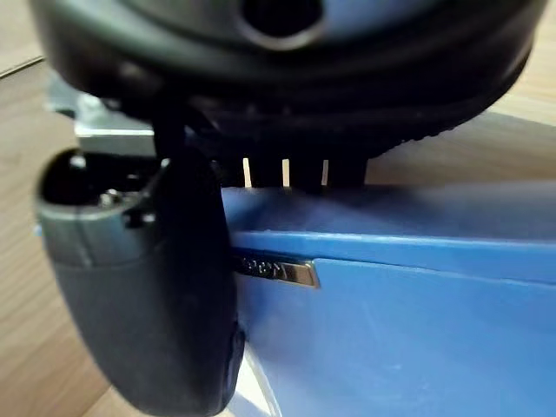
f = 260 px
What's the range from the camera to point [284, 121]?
56 mm.
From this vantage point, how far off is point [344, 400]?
100 mm.
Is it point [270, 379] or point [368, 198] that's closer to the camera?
Point [368, 198].
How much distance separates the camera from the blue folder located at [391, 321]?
70 mm.
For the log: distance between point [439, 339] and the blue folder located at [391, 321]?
12 mm.
